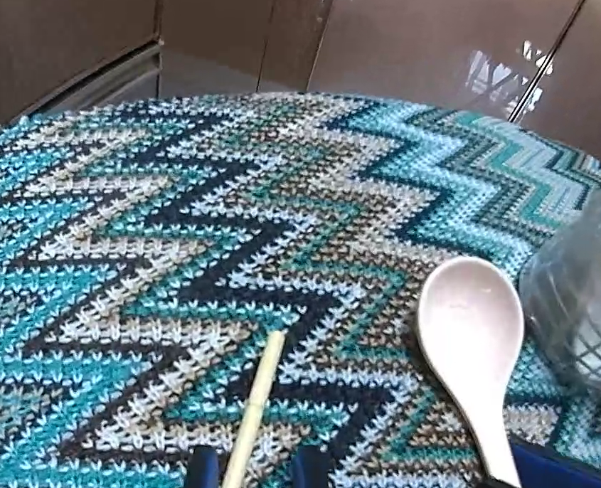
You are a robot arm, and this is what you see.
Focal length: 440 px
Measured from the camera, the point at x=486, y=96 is 82.7 centimetres away.
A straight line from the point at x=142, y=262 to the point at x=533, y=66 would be 86.3 centimetres long.
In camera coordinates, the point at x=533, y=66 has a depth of 73.8 centimetres.
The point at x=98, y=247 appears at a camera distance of 17.7 centimetres.
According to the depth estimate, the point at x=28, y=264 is 16.4 centimetres from the camera.
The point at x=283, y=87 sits 84.5 centimetres from the camera.
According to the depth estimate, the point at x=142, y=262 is 17.7 centimetres from the camera.
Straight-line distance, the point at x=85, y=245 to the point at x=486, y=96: 87.1 centimetres.
